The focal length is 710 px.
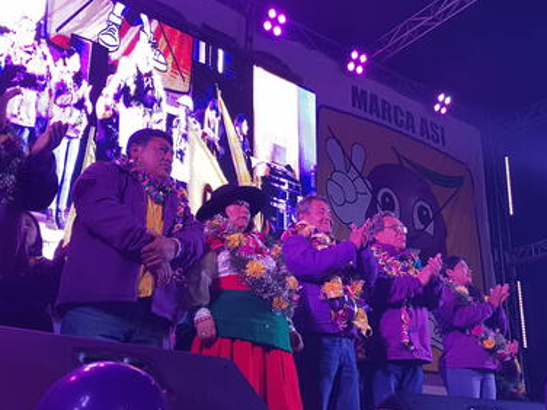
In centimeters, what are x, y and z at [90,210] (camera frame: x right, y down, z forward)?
(-72, 2, 285)

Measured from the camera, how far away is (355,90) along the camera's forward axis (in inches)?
301

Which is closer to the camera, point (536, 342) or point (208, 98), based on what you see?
point (208, 98)

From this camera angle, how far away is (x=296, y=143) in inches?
243

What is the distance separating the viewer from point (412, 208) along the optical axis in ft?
24.7

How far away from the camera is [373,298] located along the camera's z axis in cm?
431

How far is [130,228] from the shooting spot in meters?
2.78

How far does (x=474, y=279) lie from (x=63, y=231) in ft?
17.3

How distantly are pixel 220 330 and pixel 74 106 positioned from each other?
2.19m

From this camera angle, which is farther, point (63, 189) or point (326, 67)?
point (326, 67)

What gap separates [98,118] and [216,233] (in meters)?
1.75

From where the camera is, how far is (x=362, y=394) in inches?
169

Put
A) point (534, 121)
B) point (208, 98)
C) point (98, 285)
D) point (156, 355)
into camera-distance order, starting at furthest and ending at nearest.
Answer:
point (534, 121), point (208, 98), point (98, 285), point (156, 355)

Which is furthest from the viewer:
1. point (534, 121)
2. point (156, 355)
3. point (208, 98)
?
point (534, 121)

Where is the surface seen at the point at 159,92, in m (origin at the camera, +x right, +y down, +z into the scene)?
(-0.82, -0.81, 5.17)

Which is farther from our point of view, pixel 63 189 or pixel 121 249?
pixel 63 189

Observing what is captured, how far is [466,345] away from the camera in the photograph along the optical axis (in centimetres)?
487

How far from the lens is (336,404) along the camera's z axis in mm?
3762

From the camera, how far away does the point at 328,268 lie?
12.1 feet

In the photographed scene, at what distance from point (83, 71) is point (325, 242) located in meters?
2.12

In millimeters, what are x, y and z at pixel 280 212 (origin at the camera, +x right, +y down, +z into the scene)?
(54, 64, 5680)

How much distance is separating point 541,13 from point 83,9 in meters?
4.87

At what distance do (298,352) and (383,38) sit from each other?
4922mm
